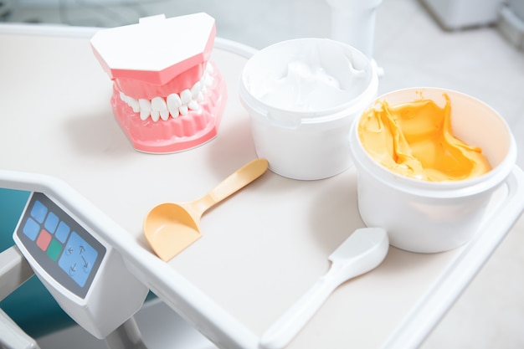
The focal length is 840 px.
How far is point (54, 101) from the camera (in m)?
0.641
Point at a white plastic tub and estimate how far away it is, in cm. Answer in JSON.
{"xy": [435, 200], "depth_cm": 47.5}
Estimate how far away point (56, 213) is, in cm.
57.8
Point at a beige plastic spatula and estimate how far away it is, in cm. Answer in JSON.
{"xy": [188, 215], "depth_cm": 53.1}
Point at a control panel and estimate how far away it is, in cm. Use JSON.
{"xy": [78, 263], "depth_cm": 56.1}
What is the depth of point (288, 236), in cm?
52.2
